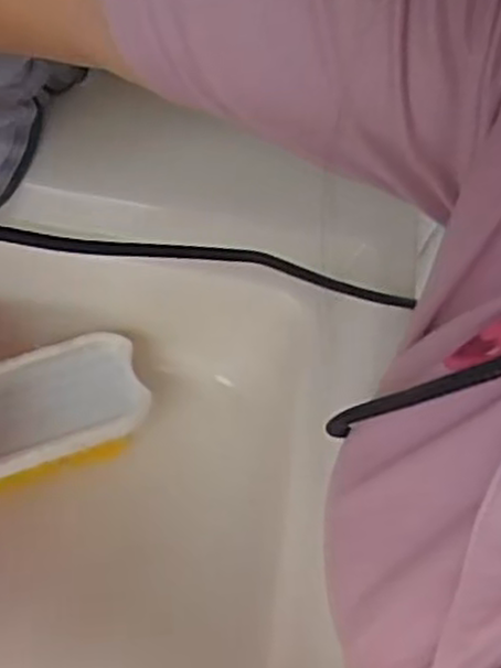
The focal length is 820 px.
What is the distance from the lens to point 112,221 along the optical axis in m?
0.408

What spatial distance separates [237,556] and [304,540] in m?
0.066

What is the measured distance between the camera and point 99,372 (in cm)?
42.9

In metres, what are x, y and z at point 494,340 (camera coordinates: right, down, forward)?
(0.062, 0.001, 0.216)

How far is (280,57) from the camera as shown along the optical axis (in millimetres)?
205

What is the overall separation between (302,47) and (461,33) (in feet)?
0.125

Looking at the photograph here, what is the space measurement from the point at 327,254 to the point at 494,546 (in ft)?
0.745

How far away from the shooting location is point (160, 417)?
0.459 meters

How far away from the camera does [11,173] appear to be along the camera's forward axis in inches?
15.76

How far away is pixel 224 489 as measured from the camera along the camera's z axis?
1.452 ft

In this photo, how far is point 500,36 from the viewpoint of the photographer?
183 mm

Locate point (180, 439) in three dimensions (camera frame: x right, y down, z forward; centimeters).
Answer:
(-3.9, 5.8, 45.6)

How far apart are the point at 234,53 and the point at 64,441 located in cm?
25.2

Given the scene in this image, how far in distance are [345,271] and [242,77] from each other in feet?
0.695

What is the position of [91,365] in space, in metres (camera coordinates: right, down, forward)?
(-0.084, 0.016, 0.430)

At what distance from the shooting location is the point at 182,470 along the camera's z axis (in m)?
0.451

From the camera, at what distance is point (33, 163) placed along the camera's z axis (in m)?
0.404
